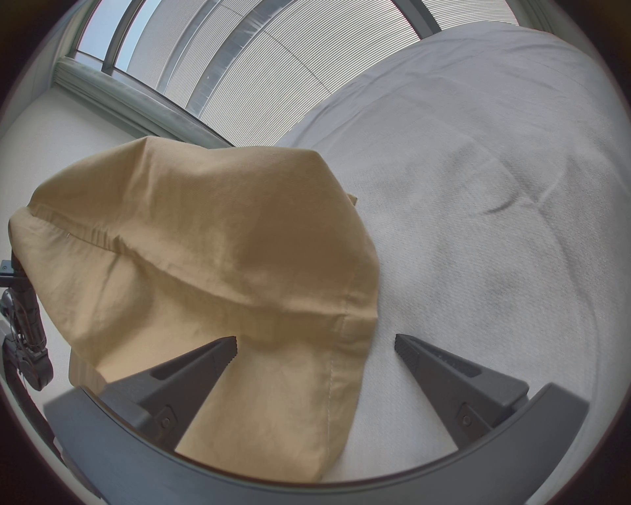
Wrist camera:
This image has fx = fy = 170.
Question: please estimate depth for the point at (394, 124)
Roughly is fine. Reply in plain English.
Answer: Approximately 17 centimeters.

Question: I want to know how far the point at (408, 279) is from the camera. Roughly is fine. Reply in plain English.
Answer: The depth is 9 centimeters.

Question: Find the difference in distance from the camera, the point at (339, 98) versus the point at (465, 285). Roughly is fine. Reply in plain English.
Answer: It's 37 centimeters farther away.

